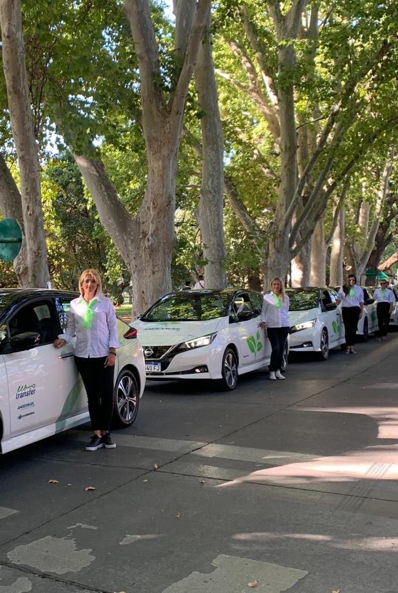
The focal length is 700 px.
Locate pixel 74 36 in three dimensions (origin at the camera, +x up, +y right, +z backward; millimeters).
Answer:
(5366, -2576, -14328)

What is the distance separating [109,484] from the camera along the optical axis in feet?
18.8

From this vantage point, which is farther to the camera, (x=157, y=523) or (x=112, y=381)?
(x=112, y=381)

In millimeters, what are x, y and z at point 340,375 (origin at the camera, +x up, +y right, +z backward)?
(-1380, 2461, -12094)

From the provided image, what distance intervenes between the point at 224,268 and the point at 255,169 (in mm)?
10185

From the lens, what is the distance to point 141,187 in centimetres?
2544

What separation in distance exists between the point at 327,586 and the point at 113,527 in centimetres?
160

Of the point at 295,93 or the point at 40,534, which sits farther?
the point at 295,93

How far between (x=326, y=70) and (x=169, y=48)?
1088 cm

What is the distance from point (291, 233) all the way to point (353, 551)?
59.2 ft

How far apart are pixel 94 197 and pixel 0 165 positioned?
9.54 feet

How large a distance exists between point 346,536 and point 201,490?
4.59 ft

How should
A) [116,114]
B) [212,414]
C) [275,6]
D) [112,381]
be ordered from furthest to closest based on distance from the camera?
[275,6] → [116,114] → [212,414] → [112,381]

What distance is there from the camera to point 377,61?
18.8 m

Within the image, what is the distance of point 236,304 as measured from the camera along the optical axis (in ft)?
37.7

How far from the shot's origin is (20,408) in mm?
6070

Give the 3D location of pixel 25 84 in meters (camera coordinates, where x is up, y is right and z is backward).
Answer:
(3.32, -2.71, -10.89)

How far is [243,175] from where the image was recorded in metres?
26.2

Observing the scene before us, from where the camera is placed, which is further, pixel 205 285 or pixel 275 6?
pixel 275 6

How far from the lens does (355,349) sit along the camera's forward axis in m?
16.8

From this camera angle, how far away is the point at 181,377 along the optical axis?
403 inches

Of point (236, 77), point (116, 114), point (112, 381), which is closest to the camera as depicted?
point (112, 381)

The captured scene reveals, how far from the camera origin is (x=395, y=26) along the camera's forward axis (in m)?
16.0
